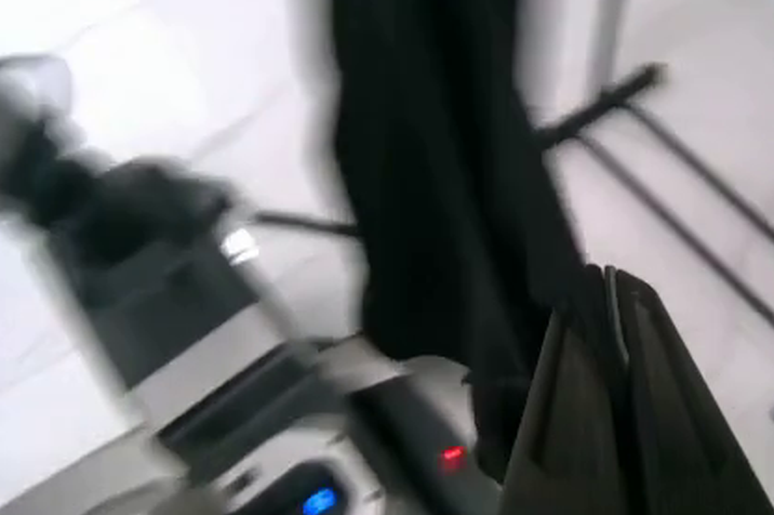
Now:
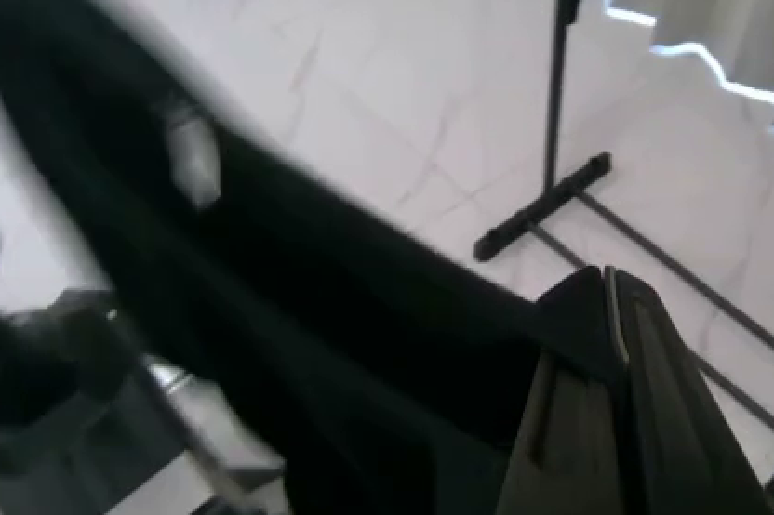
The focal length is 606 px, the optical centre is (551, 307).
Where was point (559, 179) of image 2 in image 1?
[613, 84]
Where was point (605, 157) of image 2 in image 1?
[656, 67]
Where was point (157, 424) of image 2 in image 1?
[227, 280]
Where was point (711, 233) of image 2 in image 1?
[759, 152]
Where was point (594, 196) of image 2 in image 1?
[639, 106]
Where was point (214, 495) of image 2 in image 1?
[282, 342]
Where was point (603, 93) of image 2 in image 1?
out of view
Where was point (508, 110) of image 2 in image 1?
[562, 10]
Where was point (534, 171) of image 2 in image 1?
[584, 76]
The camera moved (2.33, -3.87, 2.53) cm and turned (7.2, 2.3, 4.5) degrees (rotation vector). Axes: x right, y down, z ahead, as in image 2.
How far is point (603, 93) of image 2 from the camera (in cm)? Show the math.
Match in image 1: out of view, so can't triangulate
Depth: about 154.2 cm
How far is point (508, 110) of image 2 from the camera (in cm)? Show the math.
Match in image 1: (562, 10)
Lens distortion: small
With the camera's turn undone = (562, 10) rotated by (-7.2, -2.3, -4.5) degrees = (518, 100)
Shift in x = 518 - 508 = 10 px
Pixels from centre = 518 - 551 = -33 px
Depth = (focal length * move right - pixels from centre * move ahead) / shift = (606 * 2.33 - (-33) * 2.53) / 10 = (1411.98 - (-83.49)) / 10 = 1495.47 / 10 = 149.5 cm
